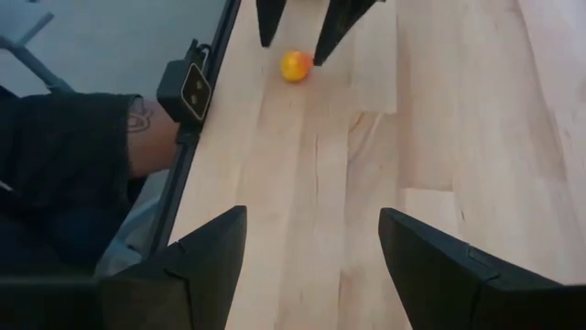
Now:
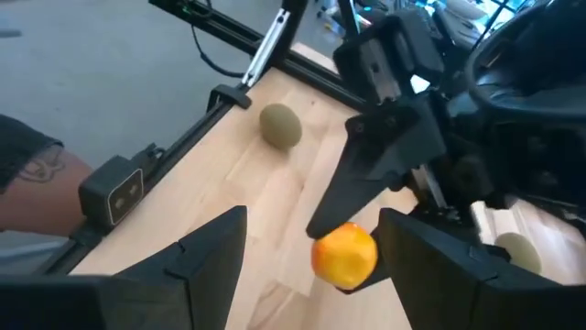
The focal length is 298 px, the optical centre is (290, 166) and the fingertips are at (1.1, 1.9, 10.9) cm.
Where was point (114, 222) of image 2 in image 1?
[200, 116]
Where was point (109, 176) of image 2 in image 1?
[173, 79]
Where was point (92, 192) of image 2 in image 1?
[167, 98]
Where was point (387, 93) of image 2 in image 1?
out of view
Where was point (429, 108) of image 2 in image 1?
out of view
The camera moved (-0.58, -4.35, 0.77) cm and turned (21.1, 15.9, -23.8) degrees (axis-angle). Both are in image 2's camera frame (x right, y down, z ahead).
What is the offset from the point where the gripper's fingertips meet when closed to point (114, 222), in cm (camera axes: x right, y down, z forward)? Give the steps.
In image 1: (200, 116)
Lens distortion: small
Corrected for the turn = (200, 116) rotated by (-21.1, -15.9, 23.8) degrees = (112, 171)
Shift in y = 171 - 222 = -51 px
Pixels from centre = 171 - 166 = 5 px
Depth = (focal length * move down - pixels from centre * move ahead) / shift = (298 * (-4.35) - 5 * 0.77) / (-51) = (-1296.3 - 3.85) / (-51) = -1300.15 / (-51) = 25.5 cm
Right of the camera = (x - centre x) * depth / focal length = (114 - 290) * 25.5 / 298 = -15.1 cm
Down from the camera = (y - centre y) * depth / focal length = (222 - 166) * 25.5 / 298 = 4.8 cm
From the fingertips = (right, down, depth) - fingertips = (-15.1, 4.8, 25.5) - (1.1, 1.9, 10.9) = (-16.2, 2.9, 14.6) cm
Between the fingers? no
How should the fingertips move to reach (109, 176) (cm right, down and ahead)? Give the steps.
In image 1: (173, 79)
Lens distortion: small
Corrected for the turn = (173, 79) rotated by (-21.1, -15.9, 23.8) degrees = (106, 124)
Shift in y = 124 - 176 = -52 px
Pixels from centre = 124 - 166 = -42 px
Depth = (focal length * move down - pixels from centre * move ahead) / shift = (298 * (-4.35) - (-42) * 0.77) / (-52) = (-1296.3 - (-32.34)) / (-52) = -1263.96 / (-52) = 24.3 cm
Right of the camera: about -14.9 cm
Down from the camera: about 0.8 cm
From the fingertips = (right, down, depth) - fingertips = (-14.9, 0.8, 24.3) - (1.1, 1.9, 10.9) = (-16.0, -1.1, 13.4) cm
Between the fingers? no
